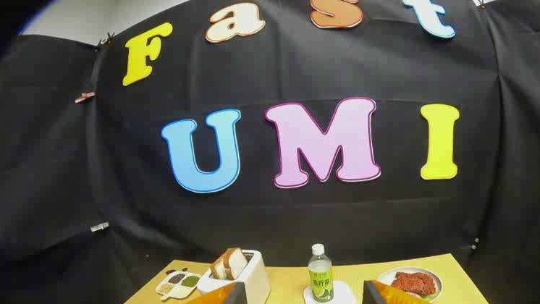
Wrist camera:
Which is the more faraway one, the point at (342, 236) or the drink bottle at (320, 274)?
The point at (342, 236)
What distance is the toaster at (256, 288) from the camera at?
0.536 metres
I want to know how far the point at (224, 225) is from the camera.
0.901 metres
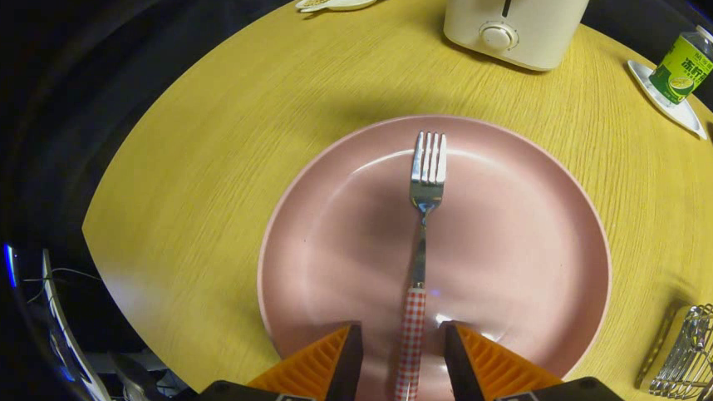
Which is the more faraway one, the round yellow wooden table at (217, 165) or the silver fork at (420, 249)?
The round yellow wooden table
What distance is the pink plate at (524, 249) from the camera at?
0.136 metres
I want to know how far the point at (330, 160) is from the camera.
0.162 metres
